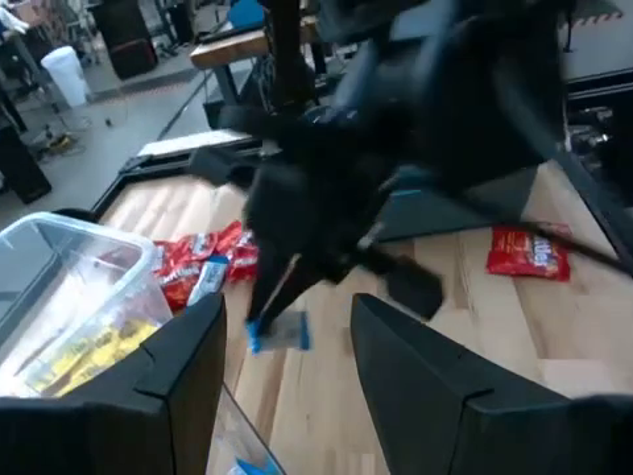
<question>Report the distance the red packet @ column 525, row 255 lies ahead of the fingertips along the gripper's heading.
Options: 306mm | 157mm</question>
<answer>306mm</answer>
<question>Find the left/right offset of the red packet @ column 525, row 255 relative to the tips of the gripper.
Options: right: 265mm | left: 265mm</question>
<answer>right: 265mm</answer>
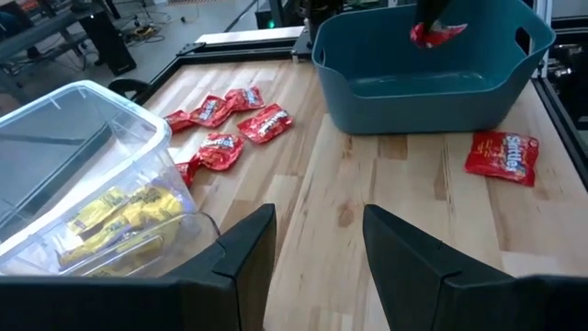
<question>Report the distance the red packet @ column 262, row 127 lies ahead of the fingertips along the gripper's heading.
Options: 1664mm | 628mm | 1022mm | 386mm</question>
<answer>386mm</answer>
<question>Find the left/right offset of the red candy @ column 503, row 155 relative to the tips of the gripper.
Options: right: 244mm | left: 244mm</question>
<answer>right: 244mm</answer>
